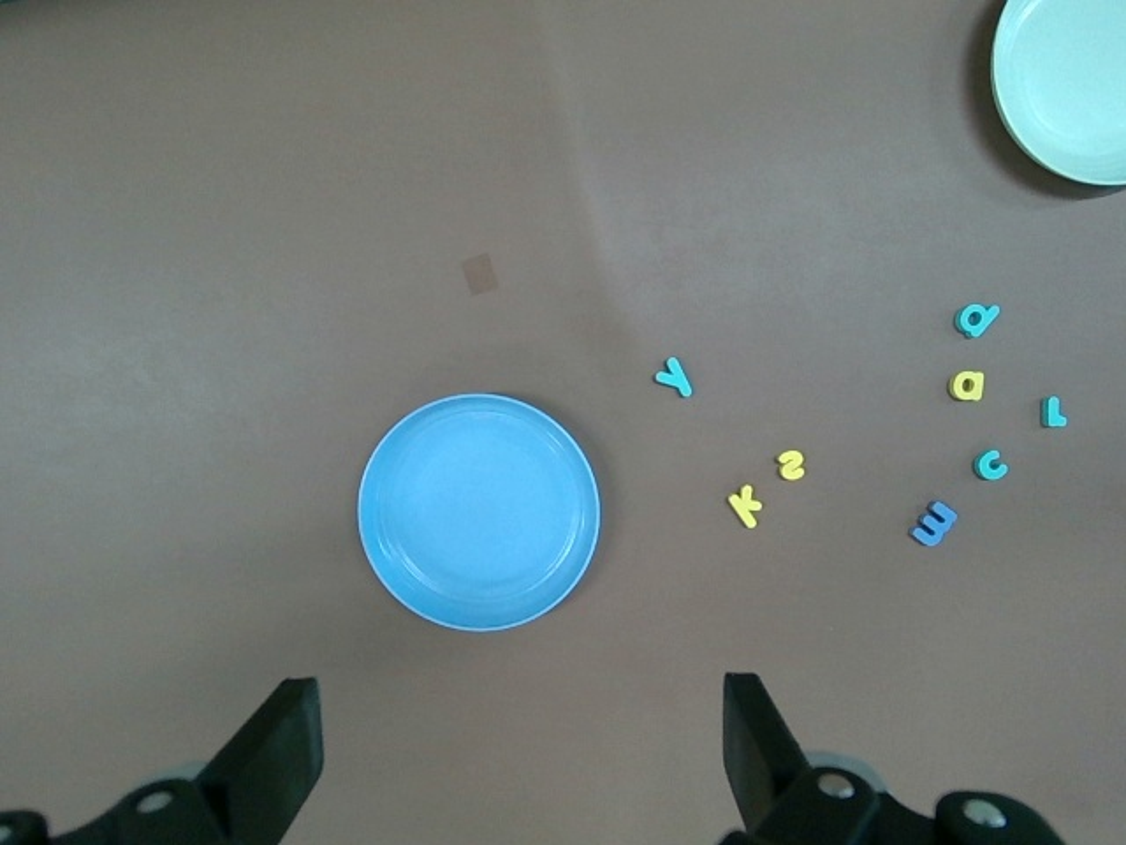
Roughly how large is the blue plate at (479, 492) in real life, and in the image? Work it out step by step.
Real size ≈ 19.6 cm
Edges: (359, 513), (599, 513)
Apparent size = 599 - 359 = 240 px
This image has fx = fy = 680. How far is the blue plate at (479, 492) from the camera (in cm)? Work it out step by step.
Distance from the camera = focal length × real size / apparent size = 680 × 19.6 / 240 = 55.5 cm
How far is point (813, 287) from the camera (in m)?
0.563
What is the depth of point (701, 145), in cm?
55.1
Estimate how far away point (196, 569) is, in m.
0.588
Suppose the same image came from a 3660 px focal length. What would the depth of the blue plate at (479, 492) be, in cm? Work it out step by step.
Distance from the camera = focal length × real size / apparent size = 3660 × 19.6 / 240 = 298.9 cm
